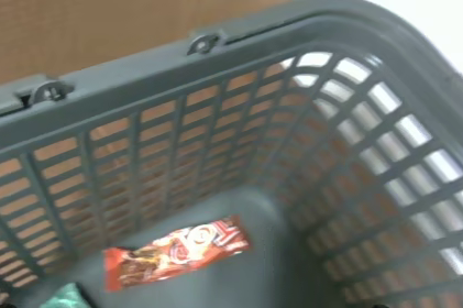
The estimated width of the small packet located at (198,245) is 48 millimeters.
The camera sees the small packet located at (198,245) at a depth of 415 millimeters.
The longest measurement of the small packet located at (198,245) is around 168 millimeters.
